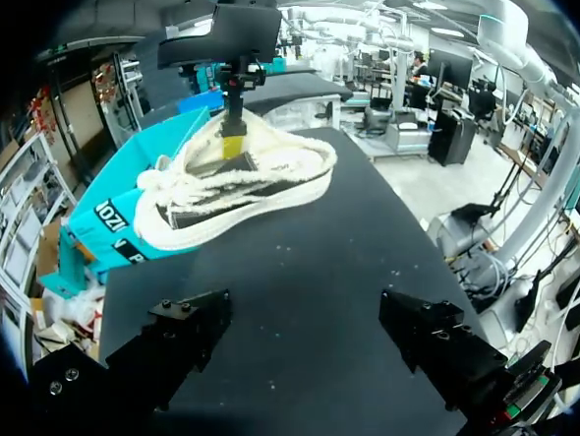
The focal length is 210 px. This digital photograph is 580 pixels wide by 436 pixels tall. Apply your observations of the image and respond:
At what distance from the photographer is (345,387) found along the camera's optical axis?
7.27 inches

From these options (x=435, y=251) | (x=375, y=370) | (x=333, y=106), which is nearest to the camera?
(x=375, y=370)

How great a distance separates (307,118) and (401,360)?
2.877 m

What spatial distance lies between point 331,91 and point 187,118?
0.967 metres

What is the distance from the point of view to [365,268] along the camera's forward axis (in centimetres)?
29.8

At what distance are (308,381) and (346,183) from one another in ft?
1.264

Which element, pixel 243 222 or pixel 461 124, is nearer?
pixel 243 222

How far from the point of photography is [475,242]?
737 mm

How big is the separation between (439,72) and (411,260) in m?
2.177

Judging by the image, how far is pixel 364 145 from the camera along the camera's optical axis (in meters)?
1.871

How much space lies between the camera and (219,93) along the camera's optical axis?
3.696ft

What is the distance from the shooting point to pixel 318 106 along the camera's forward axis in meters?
2.782

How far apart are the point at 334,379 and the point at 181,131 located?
697 mm

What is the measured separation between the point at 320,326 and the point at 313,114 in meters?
3.013

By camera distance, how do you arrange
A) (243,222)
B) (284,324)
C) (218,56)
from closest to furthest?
(218,56) < (284,324) < (243,222)

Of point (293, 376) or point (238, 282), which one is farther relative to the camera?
point (238, 282)

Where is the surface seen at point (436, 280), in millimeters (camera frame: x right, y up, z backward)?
(233, -99, -261)

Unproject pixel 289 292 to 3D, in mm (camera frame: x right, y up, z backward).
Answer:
(-2, -108, -288)

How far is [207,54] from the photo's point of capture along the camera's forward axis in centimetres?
12.6

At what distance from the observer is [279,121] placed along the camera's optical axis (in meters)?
2.731

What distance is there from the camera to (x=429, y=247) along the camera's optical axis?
0.305m

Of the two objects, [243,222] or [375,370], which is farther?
[243,222]

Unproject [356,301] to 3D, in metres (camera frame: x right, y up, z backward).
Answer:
(0.092, -0.117, -0.264)
